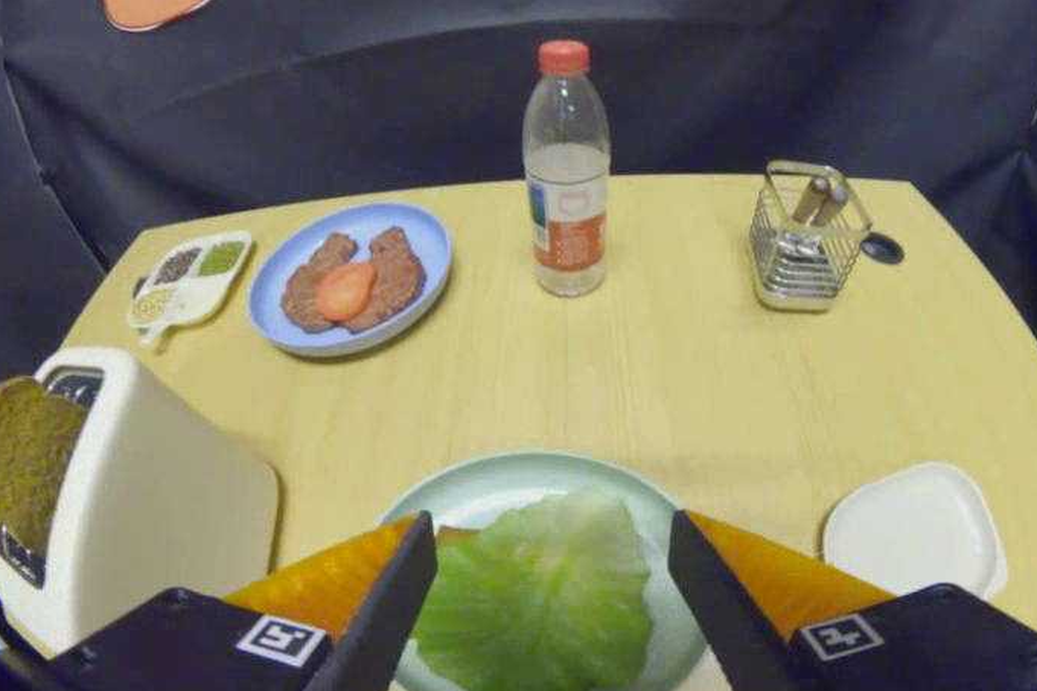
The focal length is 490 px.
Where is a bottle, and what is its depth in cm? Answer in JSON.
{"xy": [567, 131], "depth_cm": 30.8}
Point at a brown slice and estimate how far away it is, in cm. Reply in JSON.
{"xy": [337, 250], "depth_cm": 46.5}
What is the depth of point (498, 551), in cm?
24.2
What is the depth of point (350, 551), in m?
0.11
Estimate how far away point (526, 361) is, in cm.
38.3
